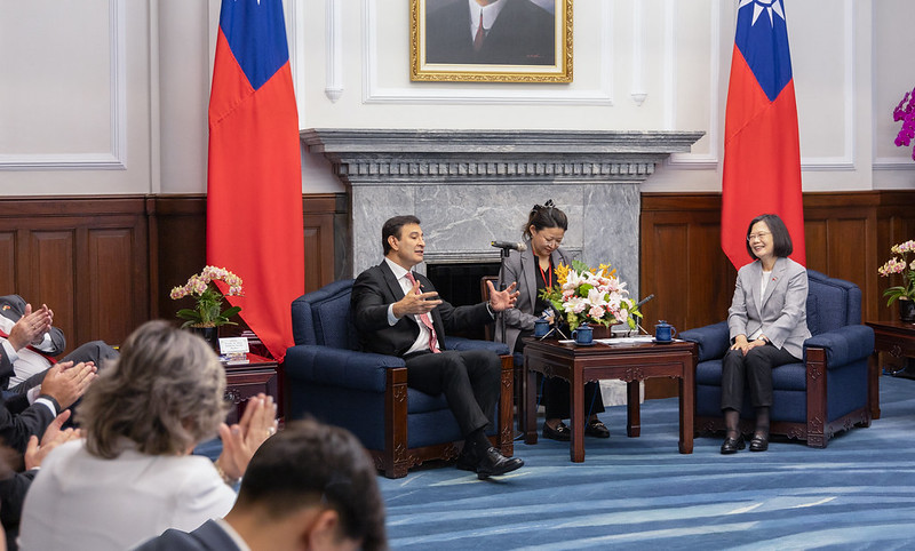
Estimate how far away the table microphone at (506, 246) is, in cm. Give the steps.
Edges: (490, 244), (527, 247)
True size across the view ≈ 18.3 cm
Size in pixels = √((527 - 490)² + (247 - 244)²) = 37 px
Focal length ≈ 1020 px
Distance = focal length × true size / size in pixels = 1020 × 18.3 / 37 = 504.5 cm
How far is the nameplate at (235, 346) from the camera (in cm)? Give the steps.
Edges: (219, 347), (248, 345)
True size across the view ≈ 14.9 cm
Size in pixels = √((248 - 219)² + (347 - 345)²) = 29 px
Distance = focal length × true size / size in pixels = 1020 × 14.9 / 29 = 524.1 cm
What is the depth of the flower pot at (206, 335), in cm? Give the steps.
Edges: (188, 327), (220, 354)
True size across the view ≈ 21.3 cm
Size in pixels = √((220 - 188)² + (354 - 327)²) = 42 px
Distance = focal length × true size / size in pixels = 1020 × 21.3 / 42 = 517.3 cm
